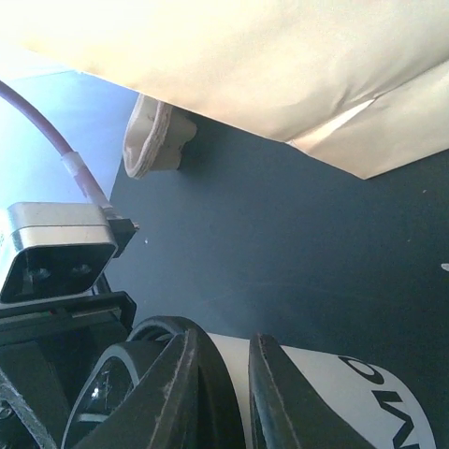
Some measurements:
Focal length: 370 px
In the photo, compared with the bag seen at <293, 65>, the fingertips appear lower.
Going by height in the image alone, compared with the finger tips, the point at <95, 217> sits higher.
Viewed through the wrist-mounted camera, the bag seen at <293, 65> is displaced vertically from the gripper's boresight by 6.7 cm up.
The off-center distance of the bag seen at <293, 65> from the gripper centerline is 1.9 cm right.
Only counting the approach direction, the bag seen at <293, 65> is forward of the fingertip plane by 4.5 cm.
